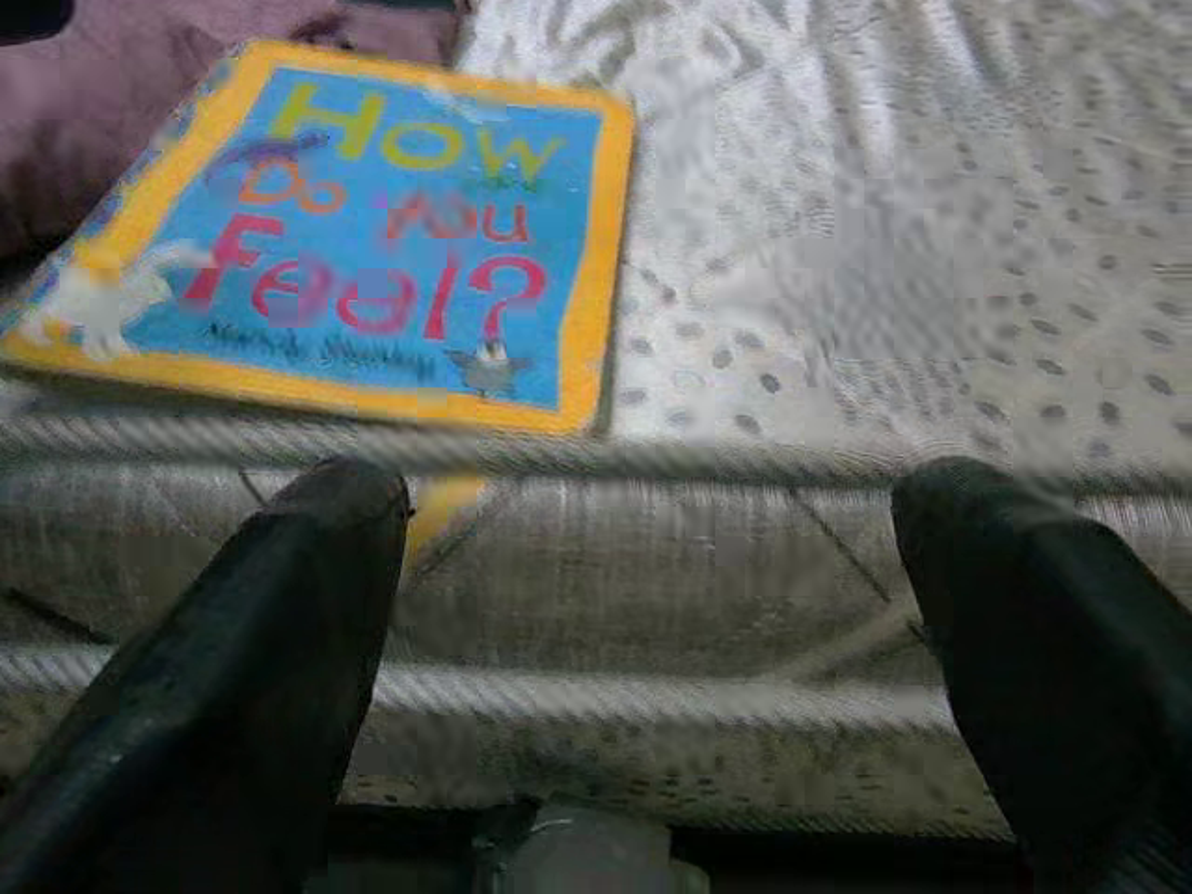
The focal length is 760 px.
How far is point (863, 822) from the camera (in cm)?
30.5
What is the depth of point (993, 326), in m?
0.242
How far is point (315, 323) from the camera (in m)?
0.227
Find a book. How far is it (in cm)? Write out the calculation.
Location: (352, 243)
Opposite edges: (107, 197), (615, 274)
Size in the image = sqrt((615 - 107)**2 + (274 - 197)**2) = 514 px
True size ~ 17.0 cm
Depth = focal length * true size / size in the image = 760 * 17.0 / 514 = 25.1 cm
